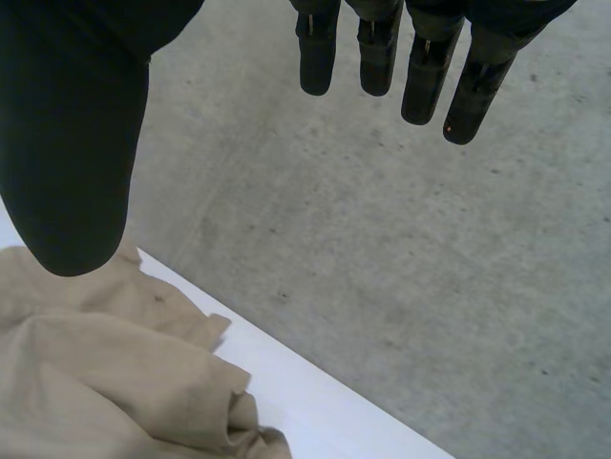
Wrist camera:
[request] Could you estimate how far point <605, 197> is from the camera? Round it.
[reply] Roughly 57 cm.
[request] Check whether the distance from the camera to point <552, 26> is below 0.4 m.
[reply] No.
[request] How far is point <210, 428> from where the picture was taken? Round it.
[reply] Roughly 35 cm.
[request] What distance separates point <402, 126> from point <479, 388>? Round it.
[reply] Roughly 46 cm.
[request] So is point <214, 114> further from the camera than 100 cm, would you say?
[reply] No.
